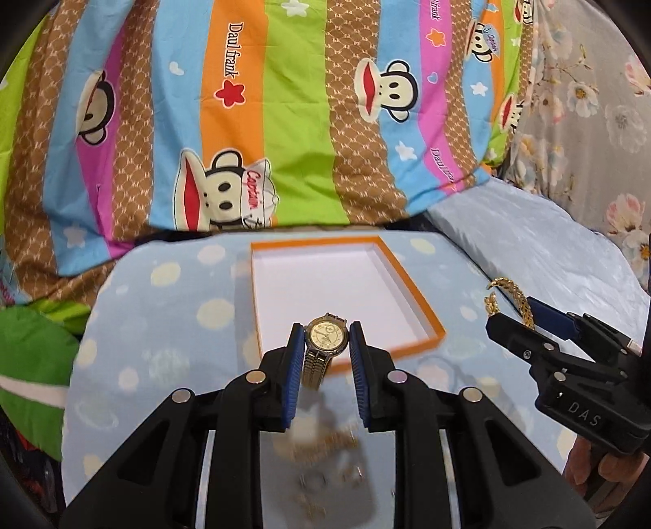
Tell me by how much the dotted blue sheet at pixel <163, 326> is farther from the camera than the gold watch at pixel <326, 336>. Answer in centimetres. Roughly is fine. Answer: 14cm
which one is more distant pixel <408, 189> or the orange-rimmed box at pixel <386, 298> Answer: pixel <408, 189>
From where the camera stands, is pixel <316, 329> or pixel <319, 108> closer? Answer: pixel <316, 329>
